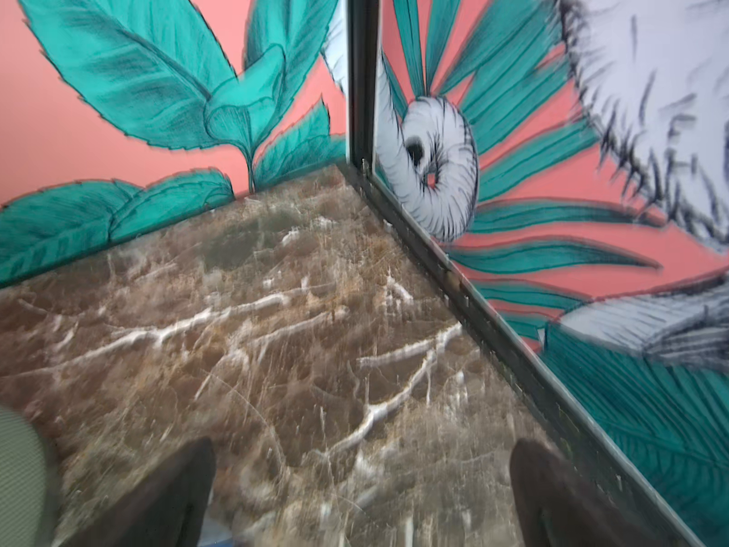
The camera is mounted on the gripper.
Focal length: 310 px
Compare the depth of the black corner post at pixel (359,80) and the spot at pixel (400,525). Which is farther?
black corner post at pixel (359,80)
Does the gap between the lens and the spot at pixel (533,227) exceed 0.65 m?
no
